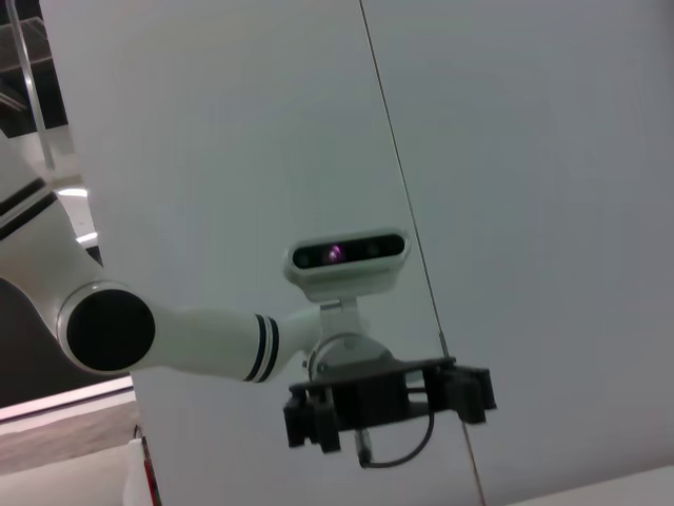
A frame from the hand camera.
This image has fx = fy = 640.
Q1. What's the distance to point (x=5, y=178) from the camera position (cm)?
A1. I'd estimate 44.0 centimeters.

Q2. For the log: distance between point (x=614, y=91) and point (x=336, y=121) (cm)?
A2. Close to 33.8 centimeters.

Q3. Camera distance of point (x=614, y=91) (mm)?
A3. I'd estimate 778 millimeters.

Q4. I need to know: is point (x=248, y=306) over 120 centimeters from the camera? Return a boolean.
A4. false

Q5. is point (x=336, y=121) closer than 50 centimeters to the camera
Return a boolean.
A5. false

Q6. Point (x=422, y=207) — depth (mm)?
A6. 770 millimeters or so.

